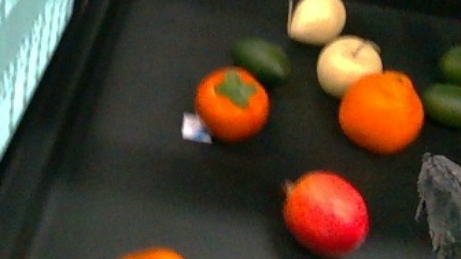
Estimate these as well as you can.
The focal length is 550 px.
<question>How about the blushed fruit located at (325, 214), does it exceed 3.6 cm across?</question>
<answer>yep</answer>
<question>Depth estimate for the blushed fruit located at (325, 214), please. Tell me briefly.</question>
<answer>From the lens, the blushed fruit located at (325, 214) is about 50.3 cm away.</answer>
